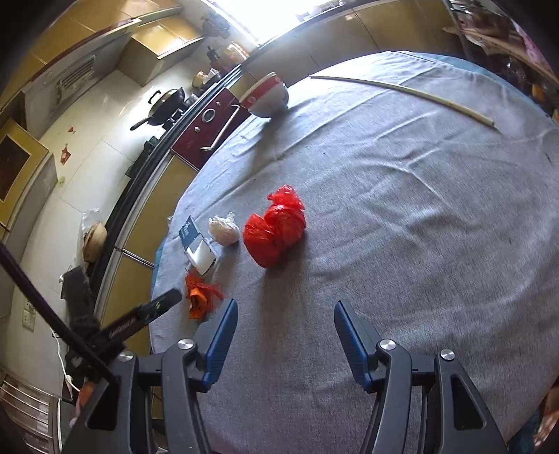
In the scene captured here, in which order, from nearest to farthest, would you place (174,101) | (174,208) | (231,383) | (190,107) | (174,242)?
1. (231,383)
2. (174,242)
3. (174,208)
4. (190,107)
5. (174,101)

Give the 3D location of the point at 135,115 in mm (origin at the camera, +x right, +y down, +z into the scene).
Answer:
(-1039, -917, 1024)

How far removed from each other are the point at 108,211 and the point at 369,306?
132.8 cm

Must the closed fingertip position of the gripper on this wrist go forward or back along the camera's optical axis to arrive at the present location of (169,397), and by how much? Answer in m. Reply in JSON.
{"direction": "back", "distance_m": 0.082}

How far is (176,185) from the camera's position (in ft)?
2.353

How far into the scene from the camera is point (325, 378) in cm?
14.9

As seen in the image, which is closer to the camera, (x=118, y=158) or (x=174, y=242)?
(x=174, y=242)

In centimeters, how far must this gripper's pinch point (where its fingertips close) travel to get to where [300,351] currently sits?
7.6

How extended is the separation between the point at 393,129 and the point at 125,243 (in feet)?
2.417

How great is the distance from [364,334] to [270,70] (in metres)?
1.629

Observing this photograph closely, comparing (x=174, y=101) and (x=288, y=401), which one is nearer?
(x=288, y=401)

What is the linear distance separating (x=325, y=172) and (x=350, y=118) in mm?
121

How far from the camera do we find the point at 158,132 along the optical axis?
117.9 cm

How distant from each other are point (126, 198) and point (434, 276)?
2.579ft

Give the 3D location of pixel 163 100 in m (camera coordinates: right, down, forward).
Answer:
(-0.695, -0.845, 0.890)

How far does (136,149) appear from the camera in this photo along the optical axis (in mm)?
1052

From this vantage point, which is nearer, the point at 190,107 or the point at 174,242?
the point at 174,242

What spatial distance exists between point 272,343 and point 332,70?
2.166ft

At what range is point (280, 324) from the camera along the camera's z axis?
20.2 cm

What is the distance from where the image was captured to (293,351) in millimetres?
179

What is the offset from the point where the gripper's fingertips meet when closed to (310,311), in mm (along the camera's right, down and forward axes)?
(24, 23, 60)

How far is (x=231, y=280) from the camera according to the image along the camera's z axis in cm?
28.1

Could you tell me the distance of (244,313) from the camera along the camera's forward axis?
23.9cm

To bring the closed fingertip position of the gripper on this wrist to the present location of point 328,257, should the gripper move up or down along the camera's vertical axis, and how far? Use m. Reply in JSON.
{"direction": "up", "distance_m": 0.025}

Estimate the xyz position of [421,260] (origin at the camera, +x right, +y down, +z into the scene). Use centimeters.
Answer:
(10.9, 1.1, 14.5)

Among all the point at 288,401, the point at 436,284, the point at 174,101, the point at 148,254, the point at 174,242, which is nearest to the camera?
the point at 436,284

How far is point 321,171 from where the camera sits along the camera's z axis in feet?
0.876
